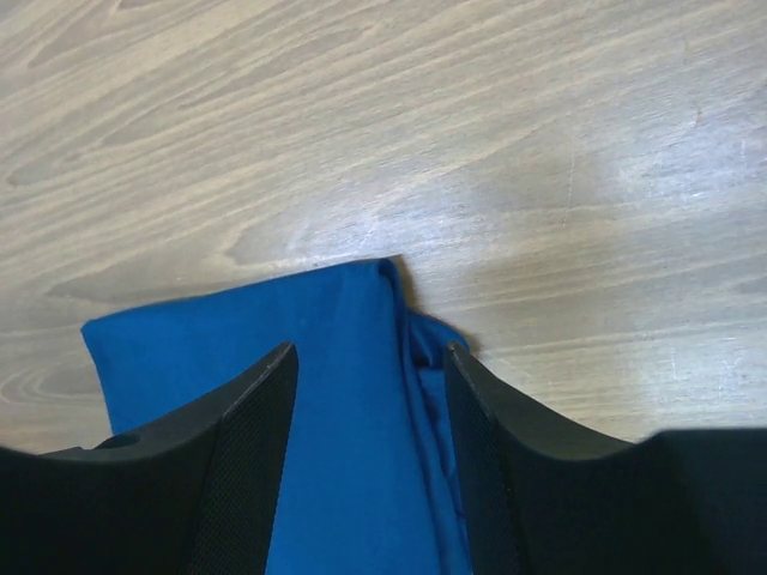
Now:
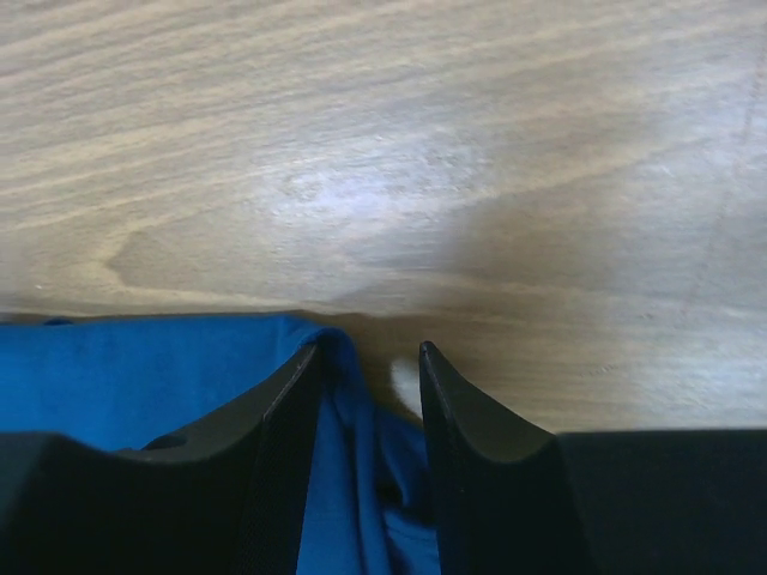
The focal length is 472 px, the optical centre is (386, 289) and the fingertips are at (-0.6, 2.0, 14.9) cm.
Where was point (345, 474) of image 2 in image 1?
[394, 348]
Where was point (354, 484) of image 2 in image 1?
[401, 356]
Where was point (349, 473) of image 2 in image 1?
[396, 347]
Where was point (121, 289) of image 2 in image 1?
[236, 268]
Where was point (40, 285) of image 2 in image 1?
[179, 277]
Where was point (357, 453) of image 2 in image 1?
[401, 334]
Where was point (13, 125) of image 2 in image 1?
[168, 175]
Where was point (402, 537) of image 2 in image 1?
[431, 382]
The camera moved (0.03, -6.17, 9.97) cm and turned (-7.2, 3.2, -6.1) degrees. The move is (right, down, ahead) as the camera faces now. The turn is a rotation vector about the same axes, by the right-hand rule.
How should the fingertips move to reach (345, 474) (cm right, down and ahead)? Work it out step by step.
Match in image 1: (394, 348)
Lens distortion: small
With the camera's turn undone = (394, 348) rotated by (7.2, -3.2, 6.1) degrees = (365, 288)
Disparity in y = 288 - 474 = -186 px
Pixels from centre = 288 - 289 = -1 px
Depth = (focal length * move down - pixels from centre * move ahead) / disparity = (472 * (-6.17) - (-1) * 9.97) / (-186) = (-2912.24 - (-9.97)) / (-186) = -2902.27 / (-186) = 15.6 cm
Right of the camera = (x - centre x) * depth / focal length = (345 - 386) * 15.6 / 472 = -1.4 cm
Down from the camera = (y - centre y) * depth / focal length = (474 - 289) * 15.6 / 472 = 6.1 cm
From the fingertips = (right, down, depth) - fingertips = (-1.4, 6.1, 15.6) - (-0.6, 2.0, 14.9) = (-0.8, 4.1, 0.7) cm
Would the fingertips close on that exact spot? no
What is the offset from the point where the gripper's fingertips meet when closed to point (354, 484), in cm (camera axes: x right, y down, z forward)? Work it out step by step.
Match in image 1: (401, 356)
Lens distortion: small
With the camera's turn undone = (401, 356) rotated by (7.2, -3.2, 6.1) degrees = (371, 296)
Disparity in y = 296 - 484 = -188 px
Pixels from centre = 296 - 289 = 7 px
Depth = (focal length * move down - pixels from centre * move ahead) / disparity = (472 * (-6.17) - 7 * 9.97) / (-188) = (-2912.24 - 69.79) / (-188) = -2982.03 / (-188) = 15.9 cm
Right of the camera = (x - centre x) * depth / focal length = (354 - 386) * 15.9 / 472 = -1.1 cm
Down from the camera = (y - centre y) * depth / focal length = (484 - 289) * 15.9 / 472 = 6.6 cm
From the fingertips = (right, down, depth) - fingertips = (-1.1, 6.6, 15.9) - (-0.6, 2.0, 14.9) = (-0.5, 4.6, 1.0) cm
Would the fingertips close on that exact spot? no
